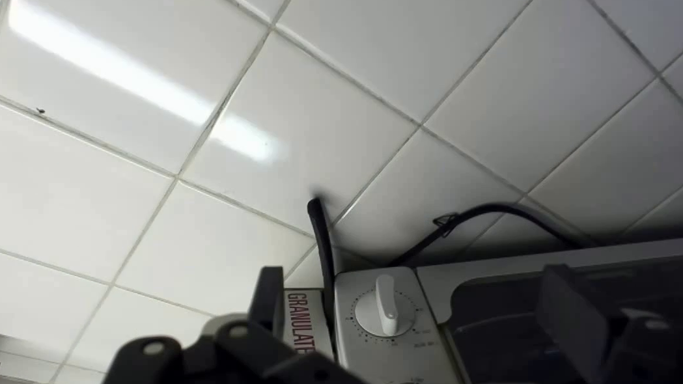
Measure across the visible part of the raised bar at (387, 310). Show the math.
Actual size ≈ 4.0 cm
Opposite edges: (383, 275), (390, 335)
Size in pixels = √((390 - 383)² + (335 - 275)²) = 60 px
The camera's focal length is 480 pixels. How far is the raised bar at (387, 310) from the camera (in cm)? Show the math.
Depth = focal length × actual size / size in pixels = 480 × 4.0 / 60 = 32.0 cm
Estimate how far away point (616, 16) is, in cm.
27.7
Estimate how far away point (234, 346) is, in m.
0.110
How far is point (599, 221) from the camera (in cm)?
38.4
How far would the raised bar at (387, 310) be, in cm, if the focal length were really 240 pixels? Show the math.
Depth = focal length × actual size / size in pixels = 240 × 4.0 / 60 = 16.0 cm
